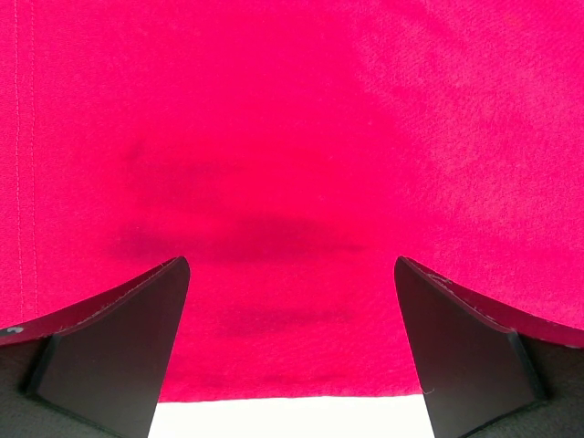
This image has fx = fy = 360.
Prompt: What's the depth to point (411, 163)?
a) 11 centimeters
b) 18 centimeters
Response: b

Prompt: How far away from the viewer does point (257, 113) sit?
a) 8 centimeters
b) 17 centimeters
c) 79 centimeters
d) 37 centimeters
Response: b

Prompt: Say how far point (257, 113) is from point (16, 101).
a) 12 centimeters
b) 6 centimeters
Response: a

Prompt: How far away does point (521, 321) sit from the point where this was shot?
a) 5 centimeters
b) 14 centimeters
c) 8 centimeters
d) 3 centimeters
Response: c

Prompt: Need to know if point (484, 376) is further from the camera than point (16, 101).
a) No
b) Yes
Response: a

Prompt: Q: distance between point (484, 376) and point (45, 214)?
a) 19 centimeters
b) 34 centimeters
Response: a

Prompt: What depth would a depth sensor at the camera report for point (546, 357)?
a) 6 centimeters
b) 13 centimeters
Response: a

